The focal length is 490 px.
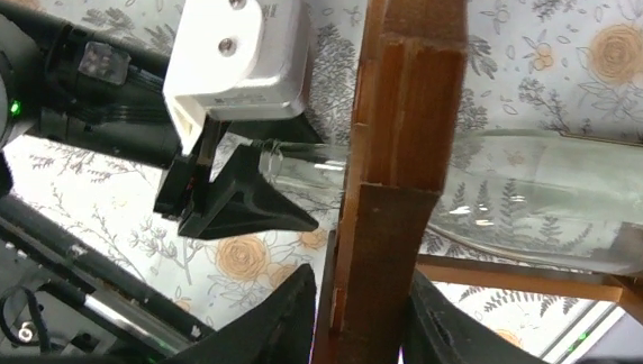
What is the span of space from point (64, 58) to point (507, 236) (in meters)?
0.259

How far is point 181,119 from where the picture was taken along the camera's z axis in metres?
0.195

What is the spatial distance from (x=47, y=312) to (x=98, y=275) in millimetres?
45

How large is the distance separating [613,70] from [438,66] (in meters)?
0.306

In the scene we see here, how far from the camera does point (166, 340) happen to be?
389mm

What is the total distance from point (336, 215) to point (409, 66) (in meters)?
0.274

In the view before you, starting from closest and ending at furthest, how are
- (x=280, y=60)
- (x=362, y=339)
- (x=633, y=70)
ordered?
(x=362, y=339), (x=280, y=60), (x=633, y=70)

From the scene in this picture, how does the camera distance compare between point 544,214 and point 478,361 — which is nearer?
point 478,361

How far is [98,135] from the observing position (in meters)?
0.236

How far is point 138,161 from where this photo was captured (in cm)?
25.3

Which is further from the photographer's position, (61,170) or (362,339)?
(61,170)

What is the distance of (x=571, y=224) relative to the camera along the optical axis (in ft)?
0.952

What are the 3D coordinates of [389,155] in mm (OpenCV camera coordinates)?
(14, -5, 96)

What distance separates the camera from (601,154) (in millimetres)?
288

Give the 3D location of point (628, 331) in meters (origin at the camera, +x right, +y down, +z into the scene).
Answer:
(0.256, 0.124, 0.375)

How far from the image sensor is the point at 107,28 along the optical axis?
1.128 feet

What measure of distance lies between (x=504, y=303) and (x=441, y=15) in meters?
0.331

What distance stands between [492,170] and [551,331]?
17.1cm

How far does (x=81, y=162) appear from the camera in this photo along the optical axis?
1.191 ft

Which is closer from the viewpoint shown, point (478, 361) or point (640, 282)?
point (478, 361)

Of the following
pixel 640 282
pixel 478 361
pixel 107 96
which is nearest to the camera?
pixel 478 361

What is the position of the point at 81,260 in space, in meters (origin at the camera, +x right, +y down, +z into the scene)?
(-0.184, 0.061, 0.385)

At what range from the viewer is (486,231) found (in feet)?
0.998
